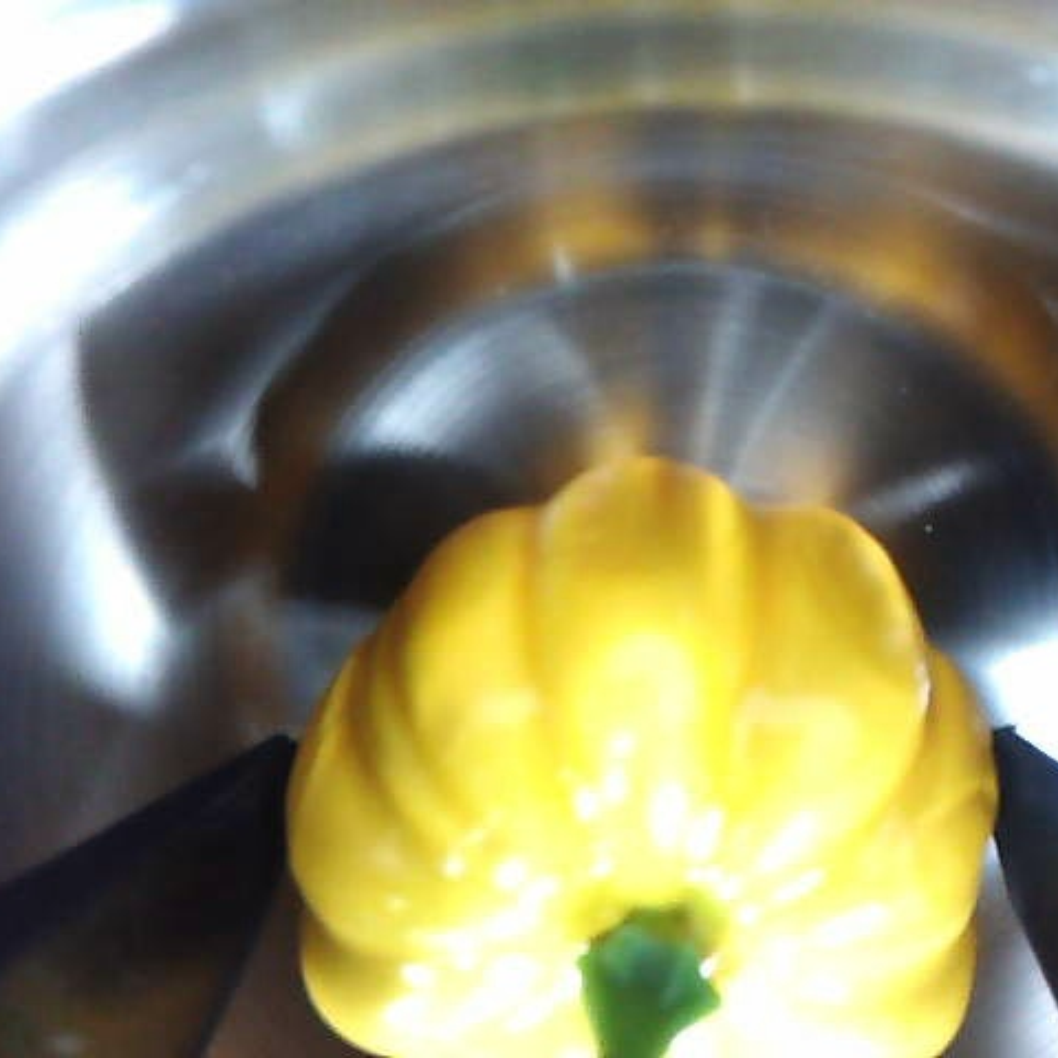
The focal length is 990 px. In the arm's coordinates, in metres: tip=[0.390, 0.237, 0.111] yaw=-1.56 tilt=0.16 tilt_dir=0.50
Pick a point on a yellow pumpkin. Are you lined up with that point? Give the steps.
Yellow pumpkin: at (646, 664)
Where the gripper would land: (649, 764)
Offset right in the picture: about 0.001 m
Offset up in the picture: about 0.025 m
Picture right, in the arm's axes = (cos(yaw), sin(yaw)) = (cos(-1.56), sin(-1.56)) = (0.011, -1.000)
Picture up, in the arm's axes = (-sin(yaw), cos(yaw)) = (1.000, 0.011)
Move = offset right * picture right + offset up * picture up = 0.001 * (0.011, -1.000) + 0.025 * (1.000, 0.011) = (0.025, -0.001) m
Goal = tip + move = (0.390, 0.237) + (0.025, -0.001) = (0.415, 0.236) m
Length of the move = sqrt(0.025^2 + (-0.001)^2) = 0.025 m
Lined up (within 0.02 m)? 0.025 >= 0.02, so no
